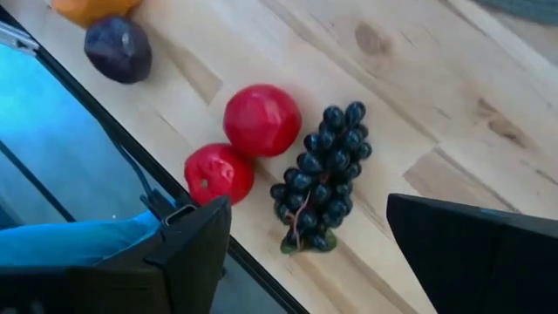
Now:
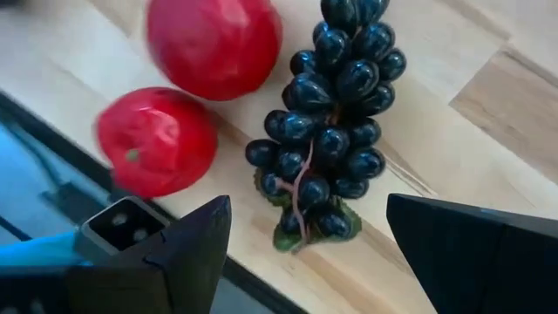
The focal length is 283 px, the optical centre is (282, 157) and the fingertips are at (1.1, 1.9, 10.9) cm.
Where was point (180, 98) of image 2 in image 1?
[236, 153]
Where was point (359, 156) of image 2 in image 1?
[336, 203]
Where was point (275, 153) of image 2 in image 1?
[287, 194]
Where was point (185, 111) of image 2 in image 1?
[238, 161]
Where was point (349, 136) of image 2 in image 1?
[331, 191]
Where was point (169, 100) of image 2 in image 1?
[230, 154]
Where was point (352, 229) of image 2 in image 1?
[329, 246]
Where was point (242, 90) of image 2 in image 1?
[273, 153]
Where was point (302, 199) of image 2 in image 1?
[300, 223]
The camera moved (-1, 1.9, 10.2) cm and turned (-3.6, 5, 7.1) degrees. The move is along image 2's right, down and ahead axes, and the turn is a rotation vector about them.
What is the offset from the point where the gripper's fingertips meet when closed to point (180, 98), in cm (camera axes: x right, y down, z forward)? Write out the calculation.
In image 1: (236, 153)
Lens distortion: small
Corrected for the turn = (236, 153) rotated by (3.6, -5, -7.1) degrees = (209, 142)
Disparity in y = 142 − 98 = 44 px
Pixels from centre = 142 − 157 = -15 px
Depth = (focal length × move down − pixels from centre × move ahead) ÷ disparity = (283 × 1.9 − (-15) × 10.2) ÷ 44 = (537.7 − (-153)) ÷ 44 = 690.7 ÷ 44 = 15.7 cm
Right of the camera = (x − centre x) × depth ÷ focal length = (180 − 282) × 15.7 ÷ 283 = -5.7 cm
Down from the camera = (y − centre y) × depth ÷ focal length = (98 − 157) × 15.7 ÷ 283 = -3.3 cm
From the fingertips = (right, down, depth) − fingertips = (-5.7, -3.3, 15.7) − (1.1, 1.9, 10.9) = (-6.8, -5.2, 4.8) cm
If I closed now, would that point be between the fingertips? no
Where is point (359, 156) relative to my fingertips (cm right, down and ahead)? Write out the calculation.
In image 1: (336, 203)
Lens distortion: small
Corrected for the turn = (336, 203) rotated by (3.6, -5, -7.1) degrees = (315, 179)
Disparity in x = 315 − 359 = -44 px
Pixels from centre = 315 − 282 = 33 px
Depth = (focal length × move right − pixels from centre × move ahead) ÷ disparity = (283 × (-1) − 33 × 10.2) ÷ (-44) = (-283 − 336.6) ÷ (-44) = -619.6 ÷ (-44) = 14.1 cm
Right of the camera = (x − centre x) × depth ÷ focal length = (359 − 282) × 14.1 ÷ 283 = 3.8 cm
Down from the camera = (y − centre y) × depth ÷ focal length = (156 − 157) × 14.1 ÷ 283 = 0.0 cm
From the fingertips = (right, down, depth) − fingertips = (3.8, 0.0, 14.1) − (1.1, 1.9, 10.9) = (2.7, -1.9, 3.2) cm
If I closed now, would that point be between the fingertips? no
